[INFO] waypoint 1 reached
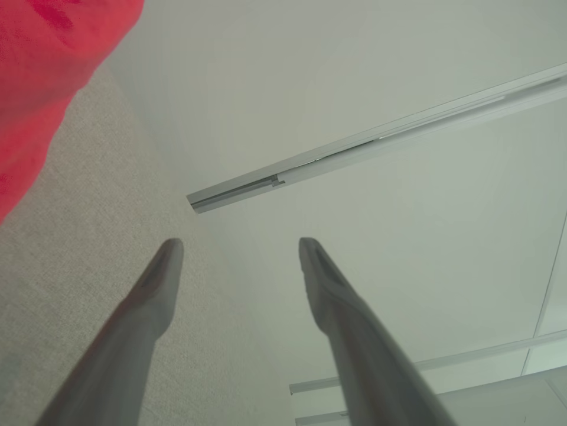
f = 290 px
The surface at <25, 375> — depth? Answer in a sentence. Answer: The z-distance from the camera to the surface at <25, 375> is 4.6in.
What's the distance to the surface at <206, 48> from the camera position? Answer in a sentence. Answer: Looking through the camera, the surface at <206, 48> is about 22.9in away.
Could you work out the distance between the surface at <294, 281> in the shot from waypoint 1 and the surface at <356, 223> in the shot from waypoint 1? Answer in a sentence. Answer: Taking depth into account, the surface at <294, 281> in the shot from waypoint 1 and the surface at <356, 223> in the shot from waypoint 1 are 10.5in apart.
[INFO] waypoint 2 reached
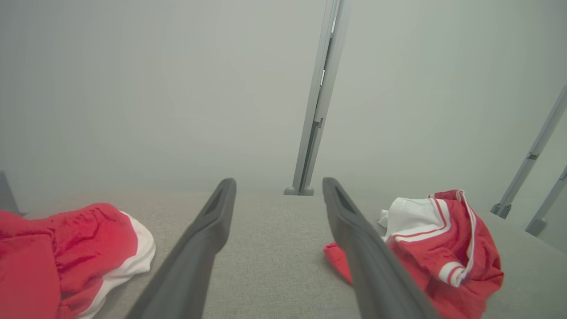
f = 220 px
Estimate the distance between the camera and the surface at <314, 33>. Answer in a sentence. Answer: From the lens, the surface at <314, 33> is about 24.3in away.
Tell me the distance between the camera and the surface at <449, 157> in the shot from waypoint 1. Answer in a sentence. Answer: From where the picture was taken, the surface at <449, 157> in the shot from waypoint 1 is about 30.3in away.
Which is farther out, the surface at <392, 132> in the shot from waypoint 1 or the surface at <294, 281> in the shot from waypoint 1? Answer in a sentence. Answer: Between the surface at <392, 132> in the shot from waypoint 1 and the surface at <294, 281> in the shot from waypoint 1, the more distant from the lens is the surface at <294, 281> in the shot from waypoint 1.
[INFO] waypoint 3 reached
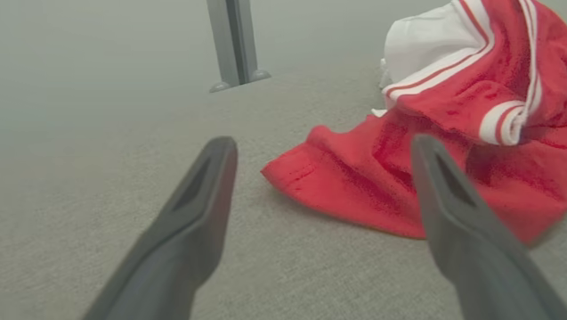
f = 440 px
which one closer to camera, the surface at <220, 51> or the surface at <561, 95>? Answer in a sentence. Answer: In the depth comparison of the surface at <220, 51> and the surface at <561, 95>, the closer one is the surface at <561, 95>.
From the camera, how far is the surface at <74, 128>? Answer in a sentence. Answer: From where the picture was taken, the surface at <74, 128> is about 27.7in away.
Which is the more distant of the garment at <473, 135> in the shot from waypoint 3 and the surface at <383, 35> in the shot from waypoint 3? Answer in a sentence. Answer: As for the garment at <473, 135> in the shot from waypoint 3 and the surface at <383, 35> in the shot from waypoint 3, the farther away is the surface at <383, 35> in the shot from waypoint 3.
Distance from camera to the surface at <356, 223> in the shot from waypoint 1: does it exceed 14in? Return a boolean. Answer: true
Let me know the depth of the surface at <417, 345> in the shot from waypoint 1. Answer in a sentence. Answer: The surface at <417, 345> in the shot from waypoint 1 lies at roughly 42.6in from the camera.
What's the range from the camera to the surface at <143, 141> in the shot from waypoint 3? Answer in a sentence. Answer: The range from the camera to the surface at <143, 141> in the shot from waypoint 3 is 14.7in.
